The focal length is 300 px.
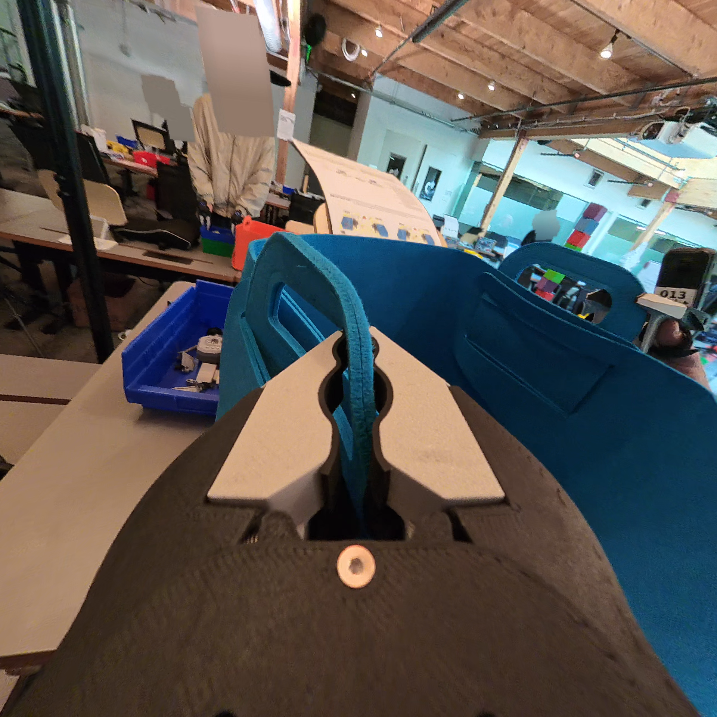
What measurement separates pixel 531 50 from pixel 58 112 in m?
5.272

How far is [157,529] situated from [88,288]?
3.676ft

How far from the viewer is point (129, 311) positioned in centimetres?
223.7

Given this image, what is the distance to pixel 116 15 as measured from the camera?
15.364 feet

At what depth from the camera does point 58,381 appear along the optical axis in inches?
32.30

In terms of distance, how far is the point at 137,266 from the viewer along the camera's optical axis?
5.950 ft

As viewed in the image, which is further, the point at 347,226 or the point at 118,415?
the point at 347,226

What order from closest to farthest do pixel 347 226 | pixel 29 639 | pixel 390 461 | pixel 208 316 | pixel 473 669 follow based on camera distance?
pixel 473 669 → pixel 390 461 → pixel 29 639 → pixel 347 226 → pixel 208 316

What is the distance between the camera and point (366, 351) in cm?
10.4

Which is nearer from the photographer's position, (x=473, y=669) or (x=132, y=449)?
(x=473, y=669)

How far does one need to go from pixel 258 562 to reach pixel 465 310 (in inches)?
14.63

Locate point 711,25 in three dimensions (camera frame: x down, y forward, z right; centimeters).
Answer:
(-317.3, 287.1, 336.9)

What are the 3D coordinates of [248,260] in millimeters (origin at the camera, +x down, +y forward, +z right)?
(-67, 204, -74)

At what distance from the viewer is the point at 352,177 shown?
2.003 ft

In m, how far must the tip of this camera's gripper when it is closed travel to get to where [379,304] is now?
0.194

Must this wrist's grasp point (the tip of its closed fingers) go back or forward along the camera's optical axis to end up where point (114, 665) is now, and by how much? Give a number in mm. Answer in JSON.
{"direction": "back", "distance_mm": 112}

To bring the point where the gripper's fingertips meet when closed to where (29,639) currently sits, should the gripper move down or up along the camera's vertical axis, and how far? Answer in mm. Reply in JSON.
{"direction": "down", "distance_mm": 243}

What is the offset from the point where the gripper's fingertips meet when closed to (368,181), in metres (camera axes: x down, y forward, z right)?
(-0.360, 0.487, 0.022)

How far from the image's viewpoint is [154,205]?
3.975 meters

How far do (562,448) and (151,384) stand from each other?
21.78 inches

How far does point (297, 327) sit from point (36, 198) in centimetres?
305.5

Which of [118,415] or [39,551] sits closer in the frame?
[39,551]

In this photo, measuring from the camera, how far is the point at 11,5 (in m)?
4.250

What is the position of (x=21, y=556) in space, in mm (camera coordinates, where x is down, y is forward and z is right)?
(186, 283, -317)

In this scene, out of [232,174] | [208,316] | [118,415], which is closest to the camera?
[118,415]

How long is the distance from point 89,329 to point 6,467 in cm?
201.0

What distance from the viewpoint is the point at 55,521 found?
0.312 m
